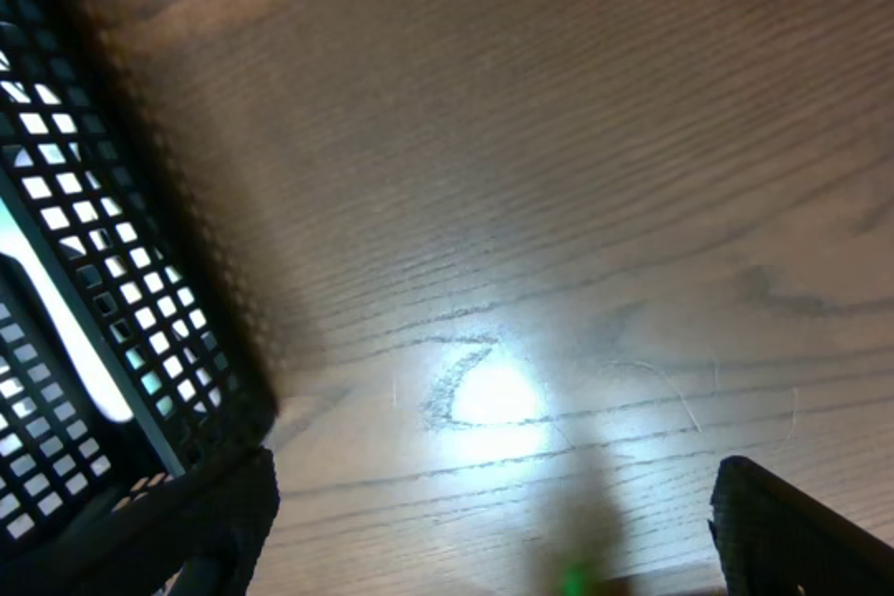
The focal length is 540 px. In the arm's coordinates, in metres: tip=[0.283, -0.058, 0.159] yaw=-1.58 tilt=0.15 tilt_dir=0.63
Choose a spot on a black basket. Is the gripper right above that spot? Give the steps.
Black basket: at (55, 462)
Going straight down, the gripper lands at: (524, 259)
Offset right in the image ≈ -0.241 m
Offset up in the image ≈ -0.107 m
Image right, in the arm's axes = (cos(yaw), sin(yaw)) = (cos(-1.58), sin(-1.58)) = (-0.009, -1.000)
Image up, in the arm's axes = (-sin(yaw), cos(yaw)) = (1.000, -0.009)
Move = offset right · image right + offset up · image up = -0.241 · (-0.009, -1.000) + (-0.107) · (1.000, -0.009) = (-0.105, 0.242) m
New position = tip + move = (0.283, -0.058) + (-0.105, 0.242) = (0.178, 0.184) m
Length of the move = √((-0.105)² + 0.242²) = 0.264 m
Lined up (within 0.02 m)? 0.264 ≥ 0.02, so no
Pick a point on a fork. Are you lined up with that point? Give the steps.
Fork: at (0, 232)
Going straight down, the gripper lands at: (524, 259)
Offset right in the image ≈ -0.264 m
Offset up in the image ≈ 0.010 m
Image right, in the arm's axes = (cos(yaw), sin(yaw)) = (cos(-1.58), sin(-1.58)) = (-0.009, -1.000)
Image up, in the arm's axes = (-sin(yaw), cos(yaw)) = (1.000, -0.009)
Move = offset right · image right + offset up · image up = -0.264 · (-0.009, -1.000) + 0.010 · (1.000, -0.009) = (0.012, 0.264) m
New position = tip + move = (0.283, -0.058) + (0.012, 0.264) = (0.295, 0.206) m
Length of the move = √(0.012² + 0.264²) = 0.264 m
Lined up (within 0.02 m)? 0.264 ≥ 0.02, so no
